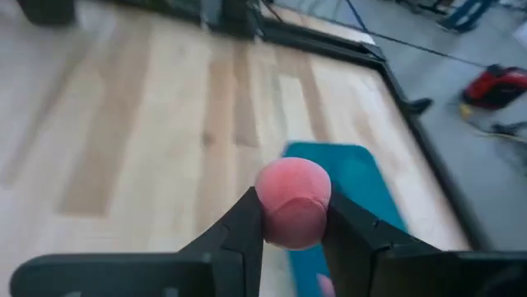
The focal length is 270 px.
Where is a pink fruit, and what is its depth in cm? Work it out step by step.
Pixel: (293, 205)
Edge pixels: (283, 246), (298, 157)
Span in pixels = sqrt((298 - 283)^2 + (246 - 157)^2) = 90 px
Real span ≈ 3.1 cm
Distance = focal length * real span / span in pixels = 270 * 3.1 / 90 = 9.3 cm
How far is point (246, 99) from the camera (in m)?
0.438
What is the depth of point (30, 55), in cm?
35.4
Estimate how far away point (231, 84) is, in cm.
44.9
